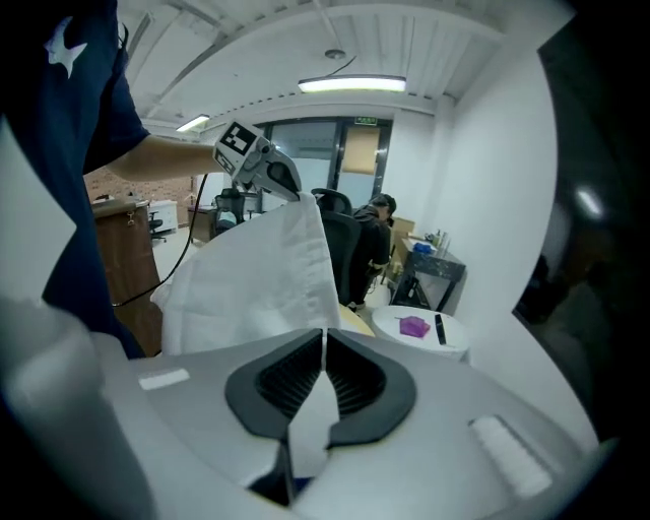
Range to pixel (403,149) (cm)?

The camera is 186.9 cm from pixel (403,149).

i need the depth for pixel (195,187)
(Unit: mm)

Estimated at 3252 mm.

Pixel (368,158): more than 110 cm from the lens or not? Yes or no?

Yes.

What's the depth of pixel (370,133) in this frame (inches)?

About 87.3 in from the camera.

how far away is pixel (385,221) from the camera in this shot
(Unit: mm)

1050 mm or so.

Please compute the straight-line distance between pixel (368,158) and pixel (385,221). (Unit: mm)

Around 1993 mm, point to point.

